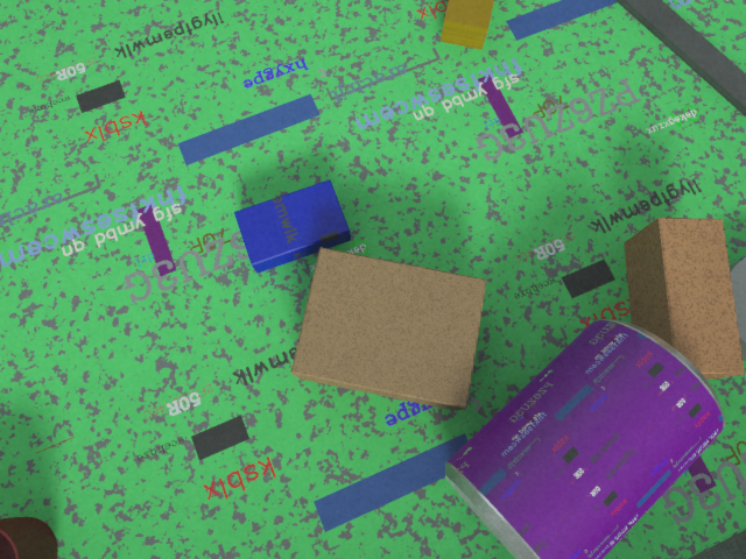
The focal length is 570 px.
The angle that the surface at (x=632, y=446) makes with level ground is 7 deg.
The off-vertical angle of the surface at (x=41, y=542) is 4 deg.
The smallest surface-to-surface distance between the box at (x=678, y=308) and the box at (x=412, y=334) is 0.09 meters.
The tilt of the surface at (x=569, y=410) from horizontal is 36 deg.
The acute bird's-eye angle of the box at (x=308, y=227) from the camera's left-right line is 20 deg.
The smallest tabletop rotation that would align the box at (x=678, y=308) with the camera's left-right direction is 89 deg.
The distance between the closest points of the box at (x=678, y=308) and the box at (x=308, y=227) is 0.16 meters.
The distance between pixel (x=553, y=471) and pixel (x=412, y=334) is 0.09 meters.
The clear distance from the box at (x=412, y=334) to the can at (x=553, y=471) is 0.01 meters.
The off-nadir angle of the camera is 15 deg.
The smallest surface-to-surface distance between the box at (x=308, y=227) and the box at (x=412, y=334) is 0.01 meters.
